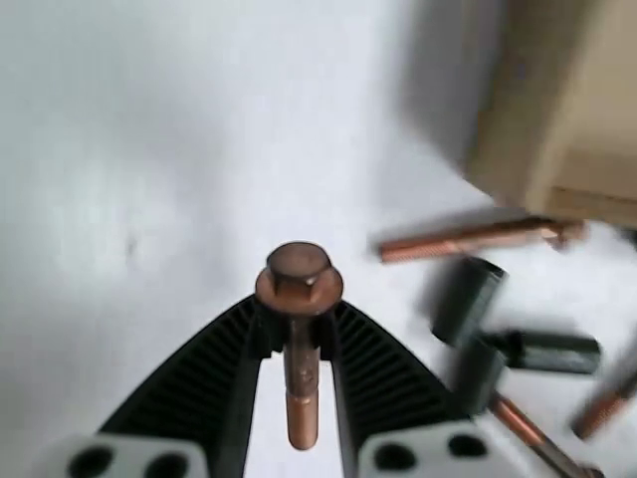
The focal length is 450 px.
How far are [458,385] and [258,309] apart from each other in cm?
11.4

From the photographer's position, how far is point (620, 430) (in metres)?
0.209

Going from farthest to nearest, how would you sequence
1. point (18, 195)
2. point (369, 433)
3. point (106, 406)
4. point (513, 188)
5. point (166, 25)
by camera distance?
point (106, 406)
point (18, 195)
point (166, 25)
point (513, 188)
point (369, 433)

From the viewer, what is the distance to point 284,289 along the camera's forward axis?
0.372 feet

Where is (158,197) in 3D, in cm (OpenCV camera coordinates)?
(-6.0, -1.5, 16.9)

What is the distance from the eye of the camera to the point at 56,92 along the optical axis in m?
0.155

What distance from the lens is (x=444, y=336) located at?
6.85 inches

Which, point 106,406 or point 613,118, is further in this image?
point 106,406

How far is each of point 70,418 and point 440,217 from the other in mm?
185

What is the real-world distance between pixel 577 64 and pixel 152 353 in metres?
0.182

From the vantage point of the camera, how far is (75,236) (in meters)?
0.174

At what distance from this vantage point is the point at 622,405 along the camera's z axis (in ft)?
0.643

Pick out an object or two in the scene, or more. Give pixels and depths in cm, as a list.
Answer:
- copper-coloured flanged hex bolt (300,282): 11.2 cm

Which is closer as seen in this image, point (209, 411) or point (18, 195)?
point (209, 411)

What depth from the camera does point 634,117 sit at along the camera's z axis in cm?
15.8

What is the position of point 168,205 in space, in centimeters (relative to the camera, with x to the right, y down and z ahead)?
(-5.7, -1.2, 17.0)

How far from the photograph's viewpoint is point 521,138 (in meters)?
0.128
